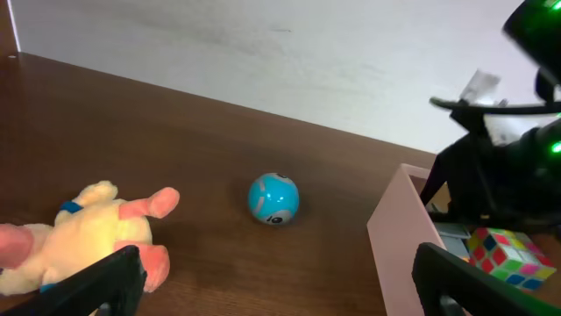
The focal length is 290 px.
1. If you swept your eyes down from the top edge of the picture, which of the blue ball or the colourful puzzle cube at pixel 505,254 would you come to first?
the blue ball
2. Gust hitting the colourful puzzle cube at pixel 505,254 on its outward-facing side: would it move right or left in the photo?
left
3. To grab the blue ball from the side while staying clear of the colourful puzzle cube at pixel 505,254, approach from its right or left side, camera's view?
left
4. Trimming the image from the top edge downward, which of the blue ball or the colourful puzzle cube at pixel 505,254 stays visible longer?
the colourful puzzle cube
